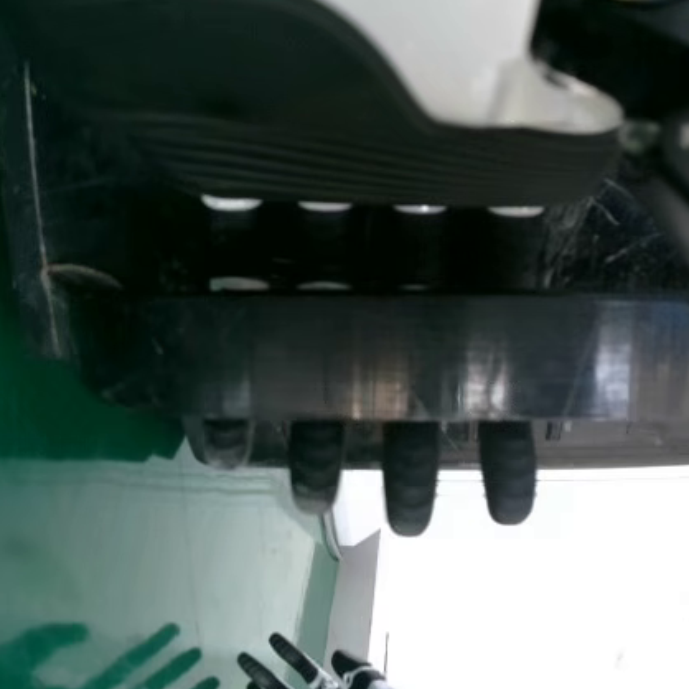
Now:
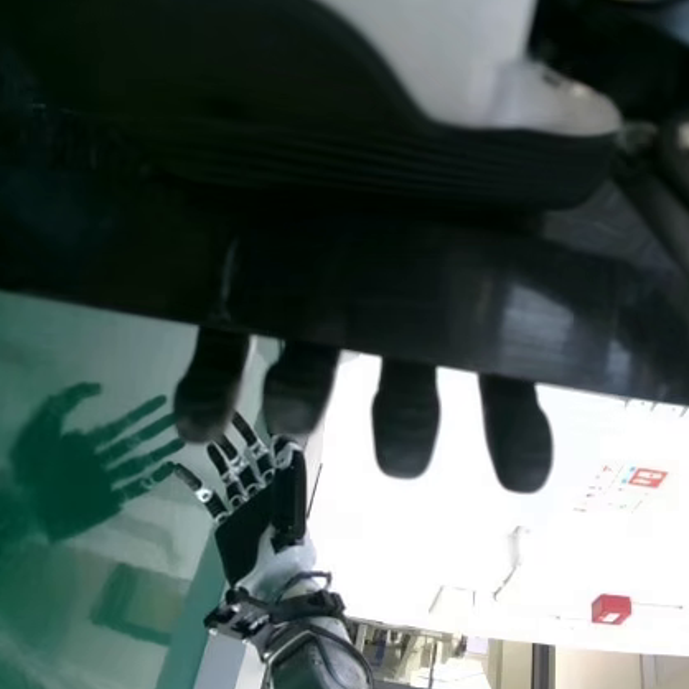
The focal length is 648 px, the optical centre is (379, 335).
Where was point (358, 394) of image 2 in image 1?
[416, 551]
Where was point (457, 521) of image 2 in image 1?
[551, 666]
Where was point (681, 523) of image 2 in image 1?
out of view
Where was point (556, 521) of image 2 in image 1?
[664, 640]
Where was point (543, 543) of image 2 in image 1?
[652, 666]
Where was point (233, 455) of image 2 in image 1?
out of view
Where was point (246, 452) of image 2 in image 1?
out of view
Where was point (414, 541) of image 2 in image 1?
out of view
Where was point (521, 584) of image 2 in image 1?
out of view
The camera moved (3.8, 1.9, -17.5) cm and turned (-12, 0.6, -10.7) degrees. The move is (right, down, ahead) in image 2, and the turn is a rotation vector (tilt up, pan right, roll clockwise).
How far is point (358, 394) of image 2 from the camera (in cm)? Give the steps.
Match in image 1: (416, 551)
Lens distortion: too large to triangulate
Depth ≈ 114.2 cm
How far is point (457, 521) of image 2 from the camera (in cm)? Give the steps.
Match in image 1: (551, 666)
Lens distortion: too large to triangulate
Depth ≈ 136.5 cm
